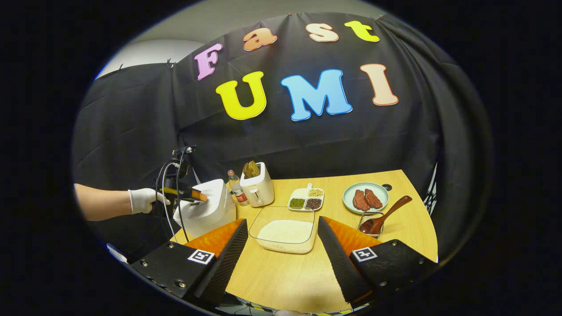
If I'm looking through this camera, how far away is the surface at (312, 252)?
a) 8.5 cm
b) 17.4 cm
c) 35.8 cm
c)

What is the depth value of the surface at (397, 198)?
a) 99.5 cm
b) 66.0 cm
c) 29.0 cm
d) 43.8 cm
d)

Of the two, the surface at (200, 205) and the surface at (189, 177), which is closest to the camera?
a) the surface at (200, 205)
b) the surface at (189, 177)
a)

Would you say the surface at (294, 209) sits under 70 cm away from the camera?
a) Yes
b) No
a)

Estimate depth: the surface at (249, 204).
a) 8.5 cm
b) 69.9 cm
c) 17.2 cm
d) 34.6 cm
b)

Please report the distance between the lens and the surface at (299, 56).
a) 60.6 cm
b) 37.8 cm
a)

